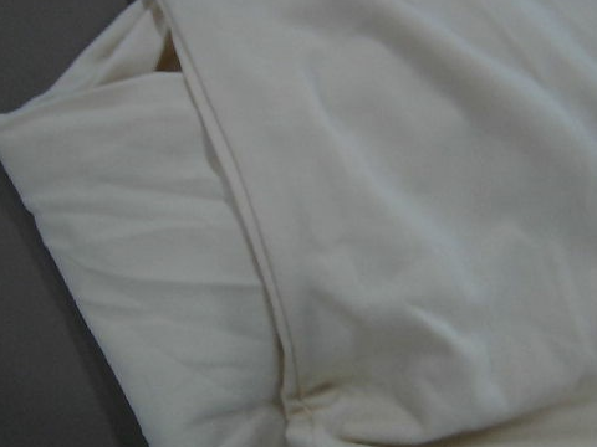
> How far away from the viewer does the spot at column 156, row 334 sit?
17.8 cm
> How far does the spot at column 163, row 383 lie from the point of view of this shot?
17.4 cm
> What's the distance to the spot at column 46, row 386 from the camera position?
17.3 cm
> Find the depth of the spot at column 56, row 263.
17.8 cm
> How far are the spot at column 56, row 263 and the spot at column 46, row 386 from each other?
3.7 cm
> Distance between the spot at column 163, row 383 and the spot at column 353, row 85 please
11.7 cm
